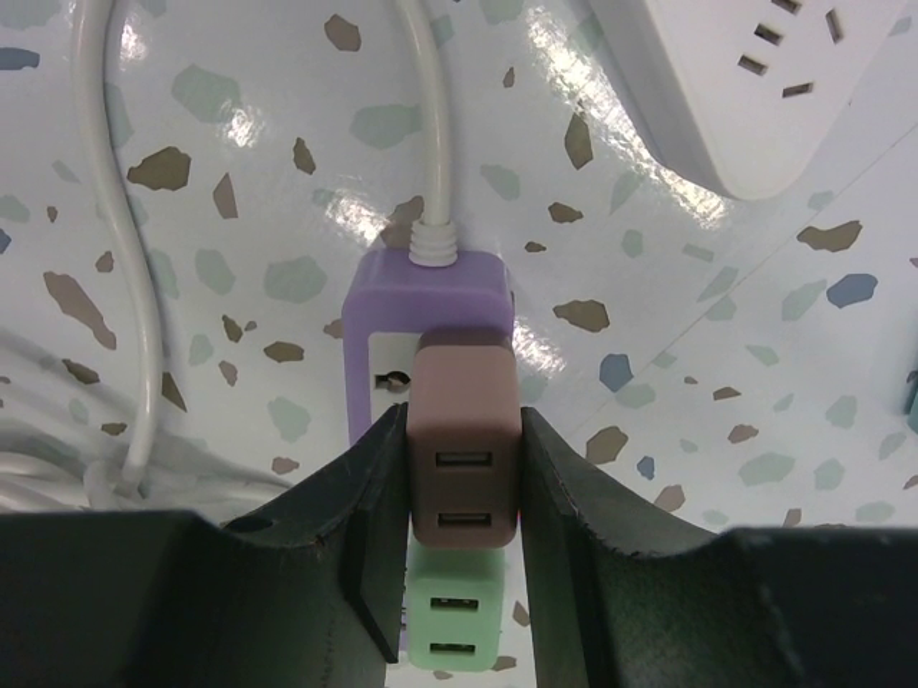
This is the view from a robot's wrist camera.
fingertips → the purple power strip: 3.9 cm
sideways alignment to the teal plug located at [453, 605]: Left by 0.3 cm
the teal plug located at [453, 605] camera range: 14.9 cm
